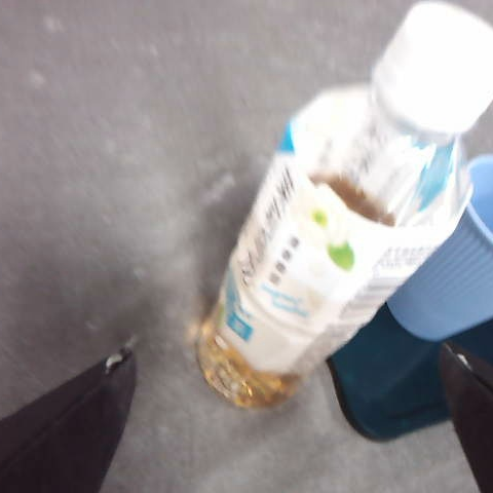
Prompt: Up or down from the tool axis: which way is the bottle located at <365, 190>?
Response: Up.

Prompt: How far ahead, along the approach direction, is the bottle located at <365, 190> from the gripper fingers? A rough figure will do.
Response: 3 cm.

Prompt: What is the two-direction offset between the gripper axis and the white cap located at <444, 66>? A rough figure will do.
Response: Right 4 cm; up 7 cm.

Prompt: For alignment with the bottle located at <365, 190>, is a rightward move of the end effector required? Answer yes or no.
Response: Yes.

